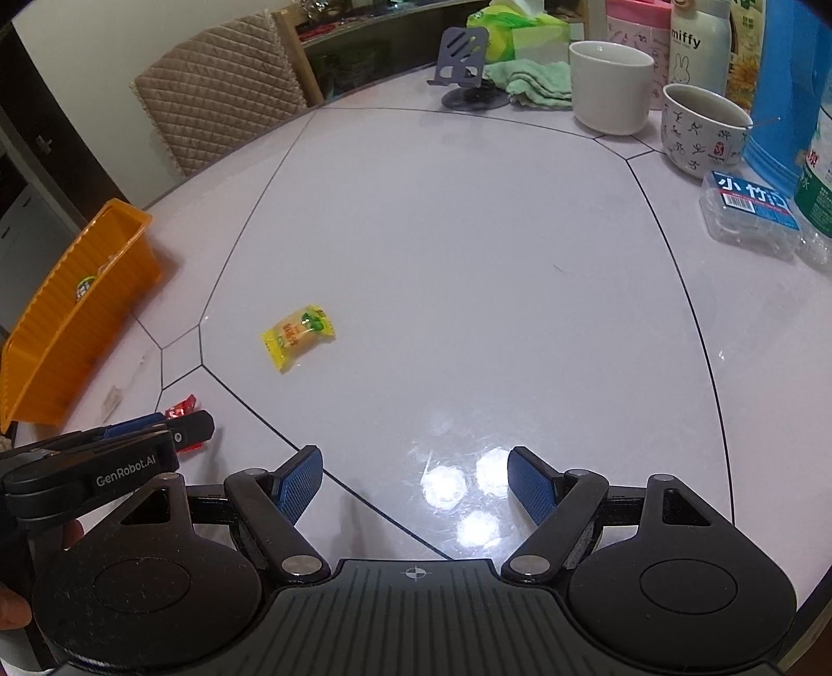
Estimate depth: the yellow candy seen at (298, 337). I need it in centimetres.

23.8 centimetres.

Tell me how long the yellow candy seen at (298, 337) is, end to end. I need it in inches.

1.8 inches.

